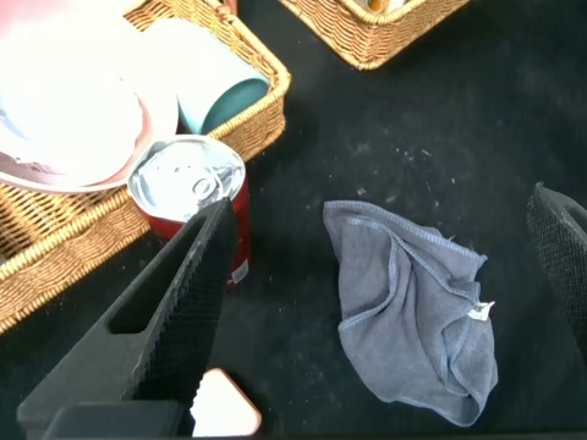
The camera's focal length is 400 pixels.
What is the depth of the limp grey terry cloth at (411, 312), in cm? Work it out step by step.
Physical span ≈ 15.2 cm
Opposite edges: (403, 219), (421, 406)
Apparent span = √((421 - 403)² + (406 - 219)²) = 188 px
Depth = focal length × physical span / apparent span = 400 × 15.2 / 188 = 32.3 cm
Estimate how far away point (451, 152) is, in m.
0.424
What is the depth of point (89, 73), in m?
0.292
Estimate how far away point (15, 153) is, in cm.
24.8
